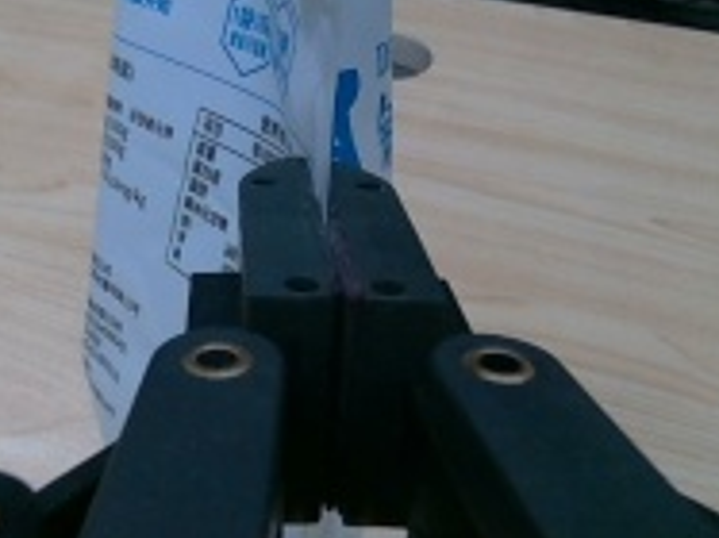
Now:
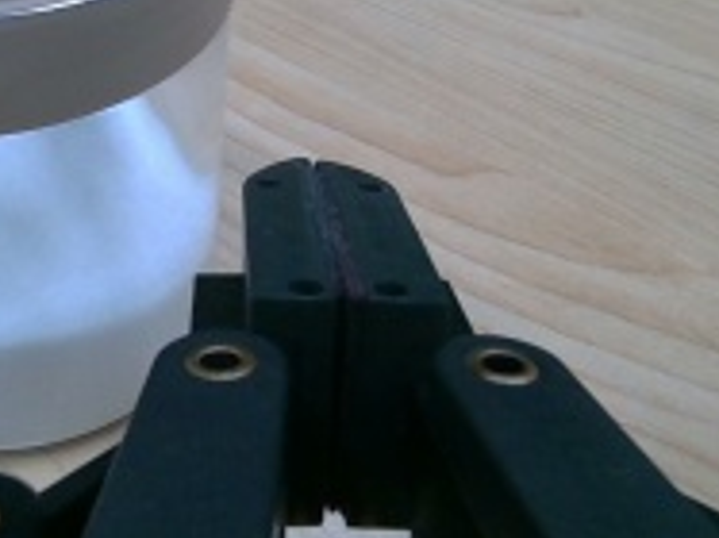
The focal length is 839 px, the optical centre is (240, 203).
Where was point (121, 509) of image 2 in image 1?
on the gripper
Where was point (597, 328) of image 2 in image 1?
out of view
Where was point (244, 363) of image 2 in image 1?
on the gripper
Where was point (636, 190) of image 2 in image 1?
[57, 352]
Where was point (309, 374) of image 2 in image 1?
on the gripper
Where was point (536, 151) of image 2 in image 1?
out of view
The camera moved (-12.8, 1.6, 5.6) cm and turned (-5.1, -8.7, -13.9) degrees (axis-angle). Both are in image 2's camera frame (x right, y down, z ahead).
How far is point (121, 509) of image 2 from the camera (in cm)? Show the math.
Match in image 1: it moves with the camera, so can't triangulate
Depth ~ 5.6 cm
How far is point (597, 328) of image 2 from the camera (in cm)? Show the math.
Match in image 1: out of view, so can't triangulate
Depth ~ 18.3 cm
